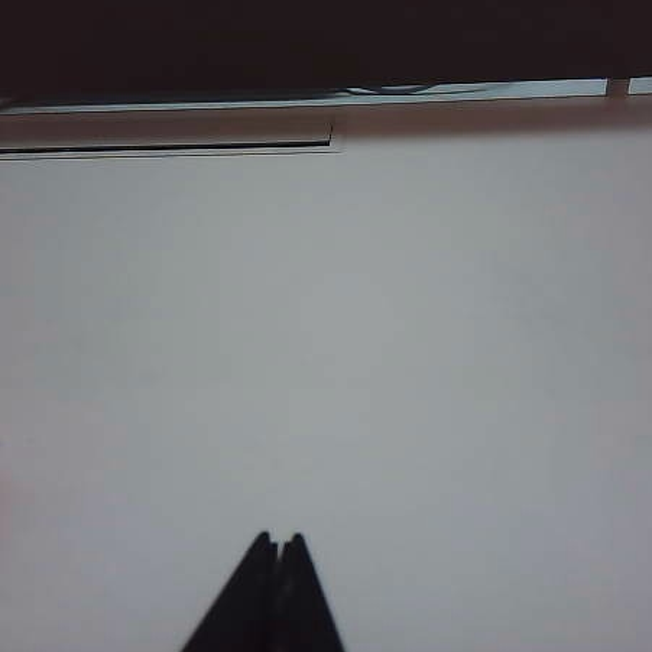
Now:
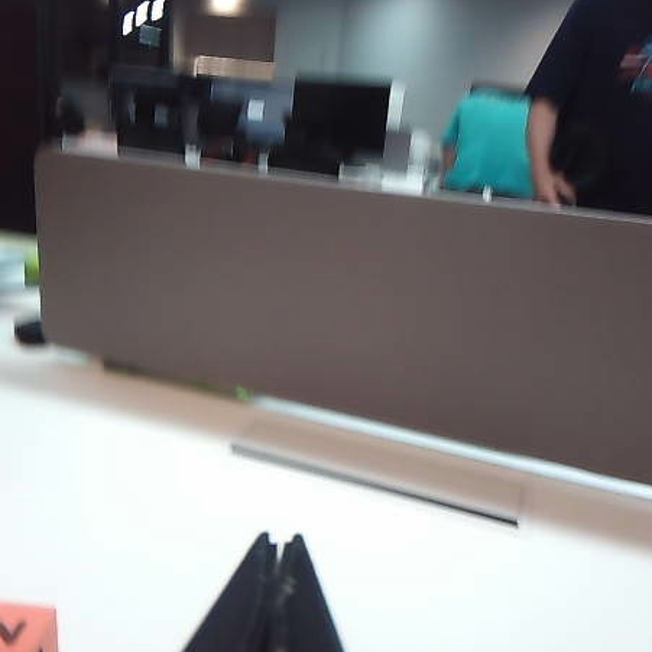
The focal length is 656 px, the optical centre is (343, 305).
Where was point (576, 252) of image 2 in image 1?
out of view
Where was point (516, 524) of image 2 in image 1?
[329, 145]
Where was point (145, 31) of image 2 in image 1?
out of view
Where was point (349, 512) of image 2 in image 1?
[125, 174]
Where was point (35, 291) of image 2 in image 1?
out of view
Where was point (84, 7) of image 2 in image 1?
out of view
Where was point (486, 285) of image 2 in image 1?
out of view
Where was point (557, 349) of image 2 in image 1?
out of view
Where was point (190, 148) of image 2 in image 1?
out of view
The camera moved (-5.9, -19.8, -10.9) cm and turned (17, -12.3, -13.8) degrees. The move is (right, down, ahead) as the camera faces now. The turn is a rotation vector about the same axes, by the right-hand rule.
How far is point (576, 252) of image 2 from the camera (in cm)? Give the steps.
Same point in image 1: out of view, so can't triangulate
Depth by eye ≈ 76.6 cm
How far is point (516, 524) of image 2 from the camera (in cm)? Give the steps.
Same point in image 1: (329, 145)
Lens distortion: small
With the camera's turn undone = (329, 145) rotated by (-17, 12.3, 13.8) degrees = (485, 359)
Parallax in y = 359 - 524 = -165 px
Pixels from centre = 359 - 305 = 54 px
Depth = (focal length * move down - pixels from centre * move ahead) / parallax = (656 * (-19.8) - 54 * (-10.9)) / (-165) = (-12988.8 - (-588.6)) / (-165) = -12400.2 / (-165) = 75.2 cm
